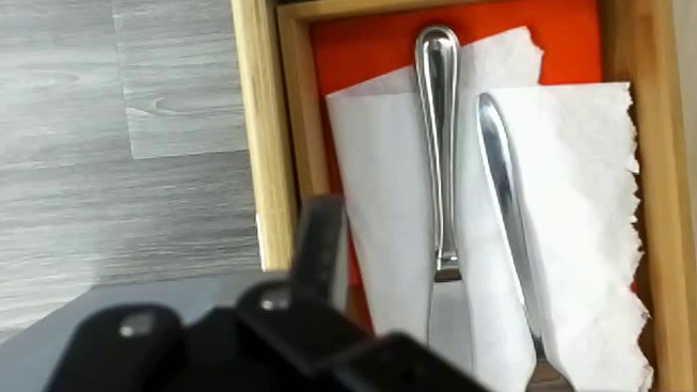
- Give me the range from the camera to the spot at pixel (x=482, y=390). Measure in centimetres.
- The distance between the lens and the spot at pixel (x=482, y=390) is 9.1 cm.
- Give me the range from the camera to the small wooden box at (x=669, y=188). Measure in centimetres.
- The distance between the lens and the small wooden box at (x=669, y=188) is 31.8 cm.
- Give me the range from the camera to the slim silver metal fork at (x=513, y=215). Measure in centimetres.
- The distance between the lens and the slim silver metal fork at (x=513, y=215) is 35.0 cm.
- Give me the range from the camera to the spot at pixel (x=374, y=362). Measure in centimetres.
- The distance between the lens and the spot at pixel (x=374, y=362) is 9.5 cm.
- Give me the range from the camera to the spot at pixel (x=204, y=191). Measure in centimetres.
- The distance between the lens and the spot at pixel (x=204, y=191) is 112.0 cm.
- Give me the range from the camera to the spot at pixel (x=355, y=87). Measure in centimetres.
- The distance between the lens and the spot at pixel (x=355, y=87) is 35.1 cm.
